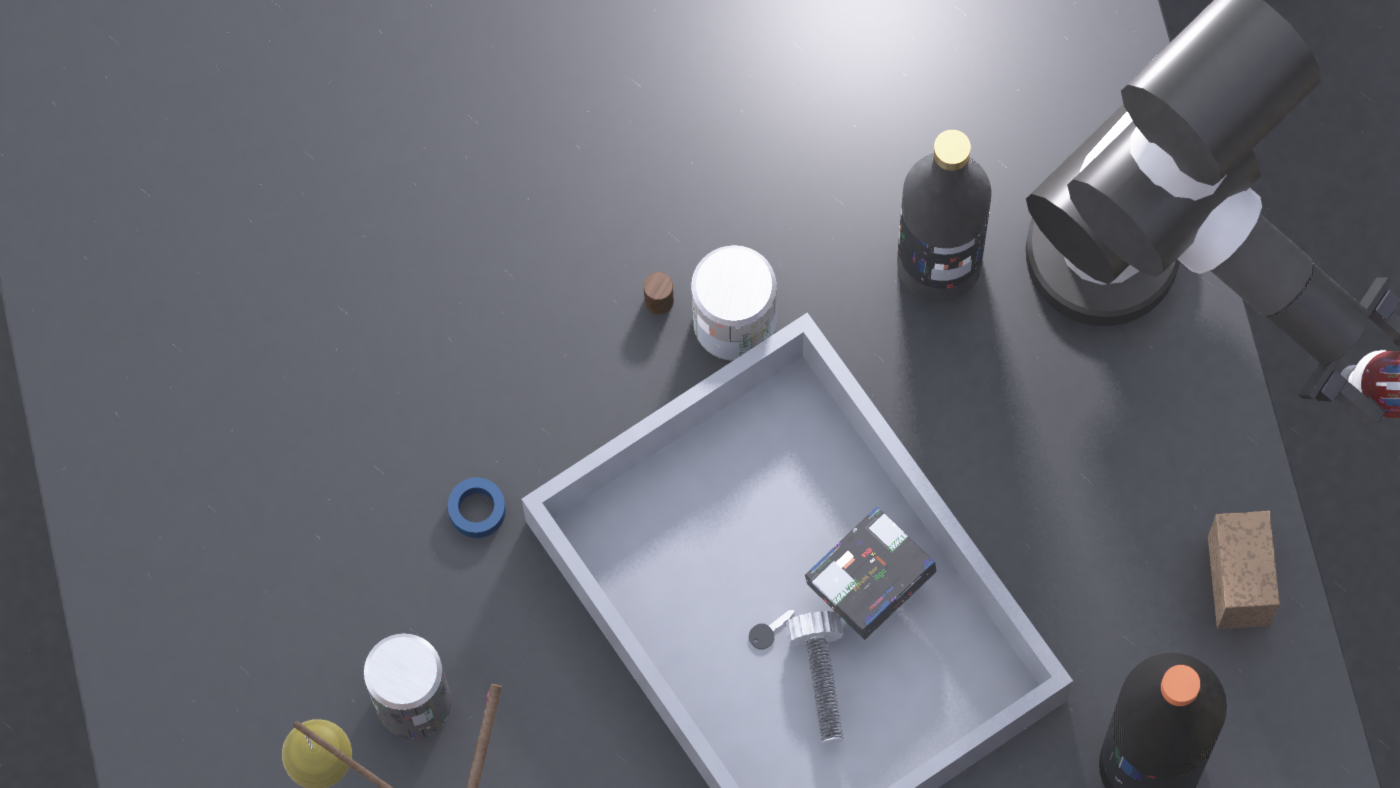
distance between the point at <432, 670> and the ball near <318, 758>	0.21 m
distance between the bolt near <816, 642> and the cylinder near <658, 293>	0.34 m
distance between the point at <756, 271> and the point at <1330, 239>	1.26 m
distance between the point at <927, 669> and the point at <723, 734>	0.19 m
distance between the point at <898, 440> and the point at <1324, 536>	1.11 m
distance camera to the bolt near <816, 642>	3.86 m
more remote of the point at <1324, 536> and the cylinder near <658, 293>	The point at <1324, 536>
